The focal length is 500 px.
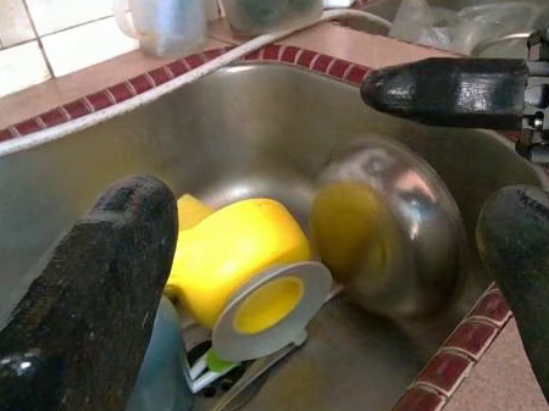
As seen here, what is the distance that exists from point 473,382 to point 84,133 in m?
0.322

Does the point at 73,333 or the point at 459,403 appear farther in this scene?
the point at 459,403

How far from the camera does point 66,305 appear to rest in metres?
0.065

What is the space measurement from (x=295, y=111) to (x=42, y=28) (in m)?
0.229

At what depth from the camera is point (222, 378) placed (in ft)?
1.220

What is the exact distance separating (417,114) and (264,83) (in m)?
0.262

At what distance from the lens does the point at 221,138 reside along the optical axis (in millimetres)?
474

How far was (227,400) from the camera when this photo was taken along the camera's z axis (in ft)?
1.181

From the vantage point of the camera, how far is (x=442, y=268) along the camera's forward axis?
1.009ft

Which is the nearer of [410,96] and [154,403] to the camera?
[410,96]

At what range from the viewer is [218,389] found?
36.7 centimetres

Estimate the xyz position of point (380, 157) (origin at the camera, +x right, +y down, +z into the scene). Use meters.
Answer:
(0.069, -0.032, 0.317)

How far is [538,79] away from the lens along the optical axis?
19.5 cm

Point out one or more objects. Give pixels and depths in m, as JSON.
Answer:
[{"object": "shiny steel bowl", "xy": [388, 227], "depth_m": 0.311}]

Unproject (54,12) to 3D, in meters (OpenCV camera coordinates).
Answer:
(-0.188, -0.165, 0.415)

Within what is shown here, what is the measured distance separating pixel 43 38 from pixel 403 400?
0.401 meters

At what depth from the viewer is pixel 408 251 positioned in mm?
307

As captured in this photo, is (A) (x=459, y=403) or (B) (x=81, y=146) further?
(B) (x=81, y=146)
